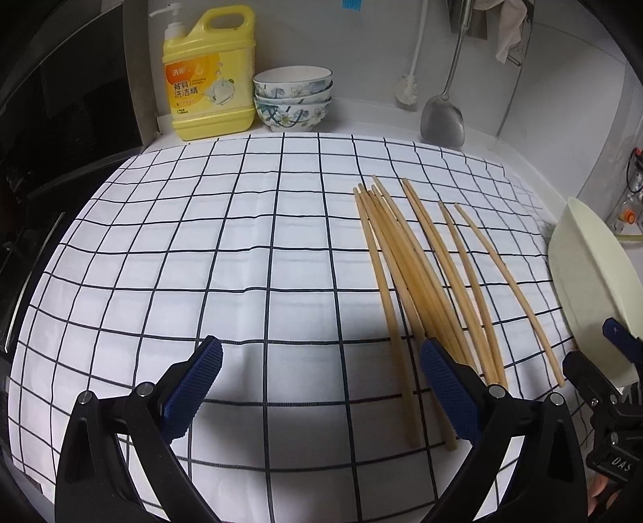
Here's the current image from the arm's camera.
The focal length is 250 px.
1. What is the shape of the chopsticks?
The chopsticks are long, thin and straight.
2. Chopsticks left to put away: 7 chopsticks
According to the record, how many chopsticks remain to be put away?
7 chopsticks
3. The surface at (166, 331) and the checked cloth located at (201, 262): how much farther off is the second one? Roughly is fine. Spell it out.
Thirty-eight millimetres.
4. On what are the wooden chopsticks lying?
The wooden chopsticks are lying on a white cloth with a dark grid pattern.
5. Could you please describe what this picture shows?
The picture shows a two-fingered gripper over loose wooden chopsticks on a checked cloth, with a yellow bottle, stacked bowls and a metal utensil behind them.
